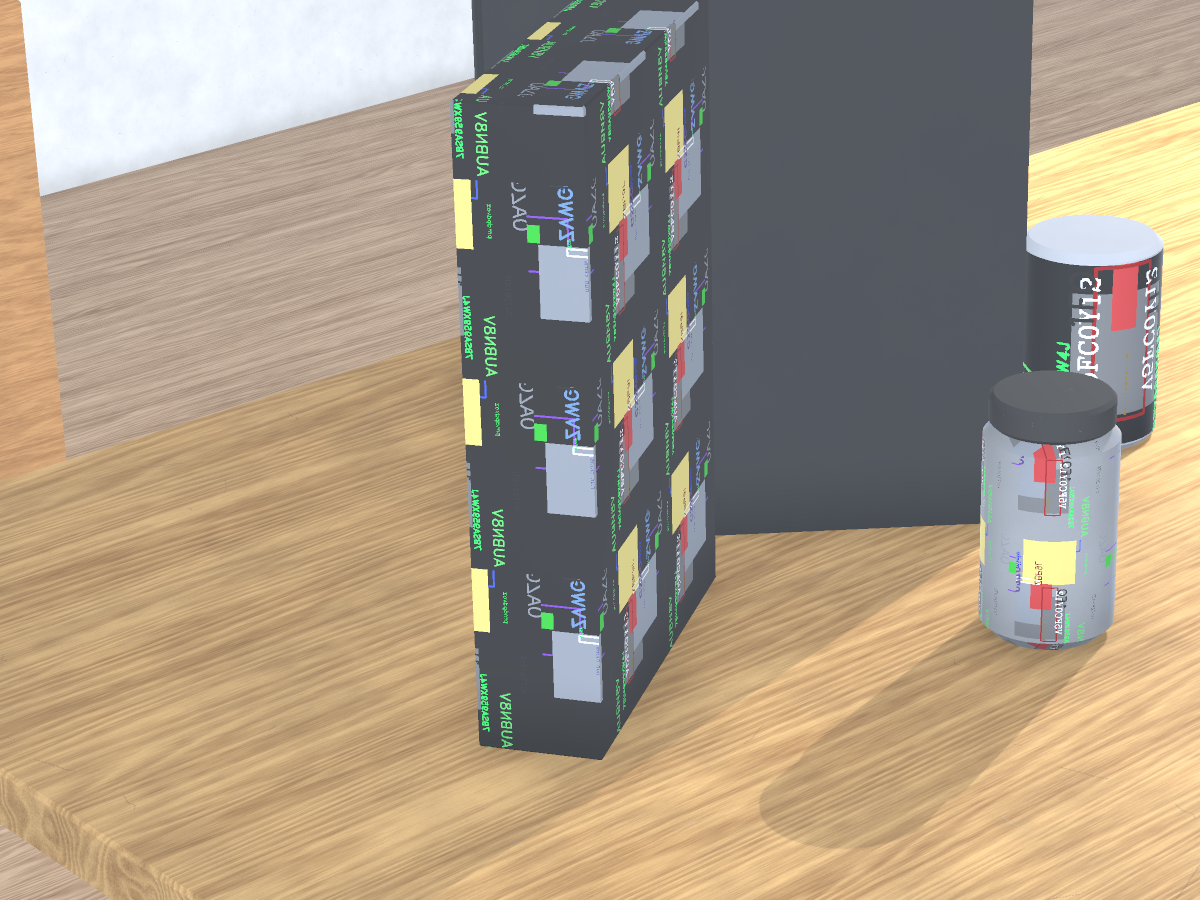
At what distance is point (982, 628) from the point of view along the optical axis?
1414 millimetres

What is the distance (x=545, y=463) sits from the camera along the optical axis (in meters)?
1.257

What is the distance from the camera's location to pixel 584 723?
129.9 cm

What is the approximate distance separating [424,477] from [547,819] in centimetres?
37.5

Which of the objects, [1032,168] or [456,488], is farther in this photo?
[1032,168]

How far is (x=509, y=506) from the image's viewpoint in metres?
1.270

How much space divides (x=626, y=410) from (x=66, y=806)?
288 millimetres

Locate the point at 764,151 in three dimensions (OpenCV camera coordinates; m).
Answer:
(0.078, -0.142, 1.446)

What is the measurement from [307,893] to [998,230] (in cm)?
49.1

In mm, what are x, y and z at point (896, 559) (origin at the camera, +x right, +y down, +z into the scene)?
(145, 53, 1487)

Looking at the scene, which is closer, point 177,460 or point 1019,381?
point 1019,381

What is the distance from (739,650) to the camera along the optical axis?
1399 millimetres

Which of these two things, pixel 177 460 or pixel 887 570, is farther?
pixel 177 460

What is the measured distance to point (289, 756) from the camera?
1.315 metres

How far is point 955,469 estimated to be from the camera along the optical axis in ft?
4.964

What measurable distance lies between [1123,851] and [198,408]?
2.510m

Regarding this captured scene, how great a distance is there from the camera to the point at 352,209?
14.207 feet
